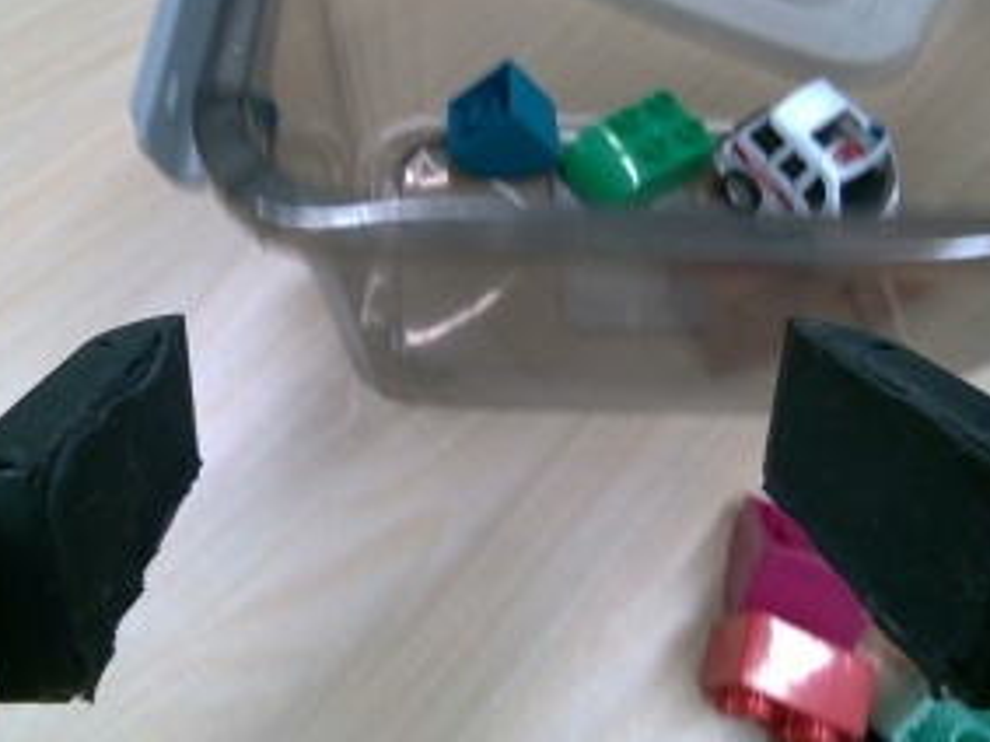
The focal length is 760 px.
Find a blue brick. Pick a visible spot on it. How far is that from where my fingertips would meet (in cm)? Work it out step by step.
Where the fingertips would meet: at (480, 373), depth ≈ 11.4 cm
Blue brick: at (505, 120), depth ≈ 27.7 cm
Ahead = object depth − fingertip depth = 27.7 − 11.4 = 16.3 cm
Right of the fingertips ≈ 2.3 cm
Down from the fingertips ≈ -8.1 cm
Total distance = √(ahead² + right² + down²) = √(16.3² + 2.3² + (-8.1)²) = 18.3 cm
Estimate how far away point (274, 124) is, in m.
0.175
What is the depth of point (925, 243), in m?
0.134
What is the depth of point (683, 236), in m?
0.136
